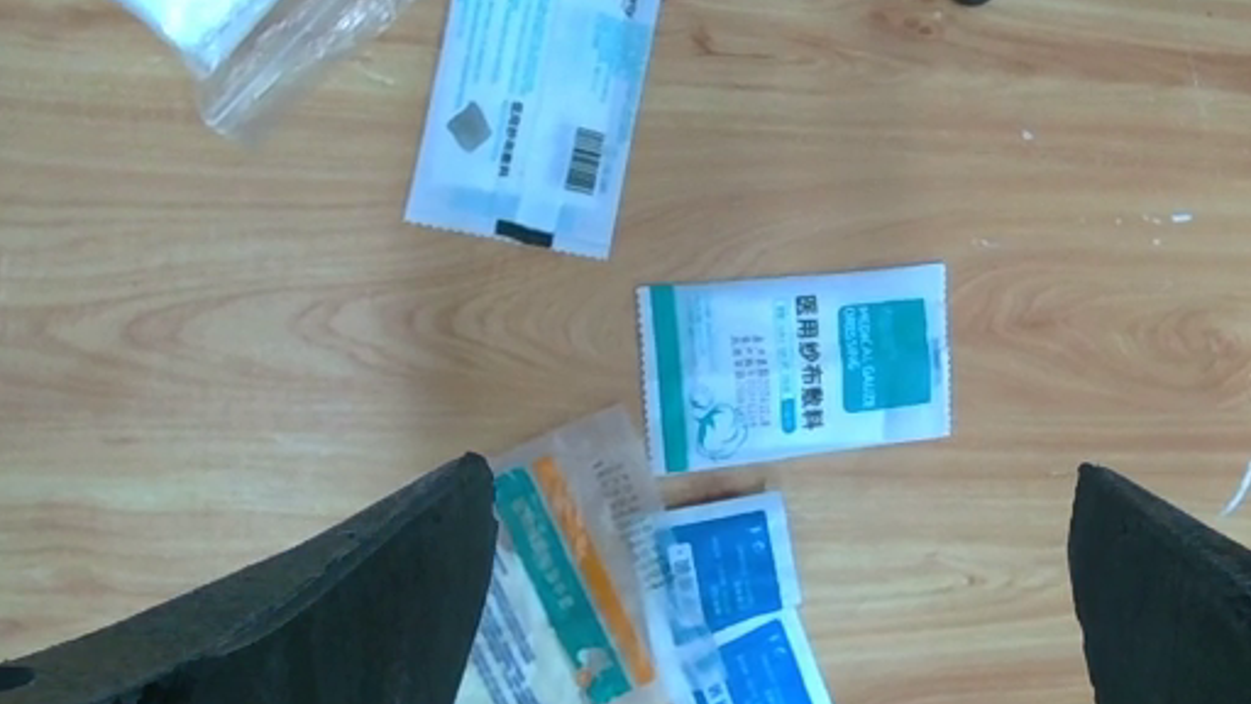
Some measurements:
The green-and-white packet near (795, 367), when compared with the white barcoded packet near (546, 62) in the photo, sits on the right.
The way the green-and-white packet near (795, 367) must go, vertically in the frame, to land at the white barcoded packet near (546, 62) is up.
